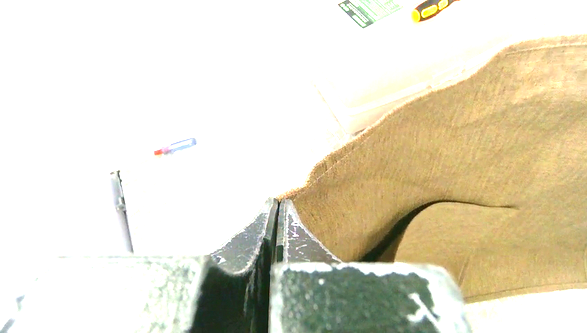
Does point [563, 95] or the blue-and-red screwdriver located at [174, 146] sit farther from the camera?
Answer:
It would be the blue-and-red screwdriver located at [174, 146].
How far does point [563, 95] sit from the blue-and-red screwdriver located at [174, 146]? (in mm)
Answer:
About 704mm.
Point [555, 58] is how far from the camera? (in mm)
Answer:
About 215mm from the camera.
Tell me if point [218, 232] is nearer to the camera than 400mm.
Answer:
nope
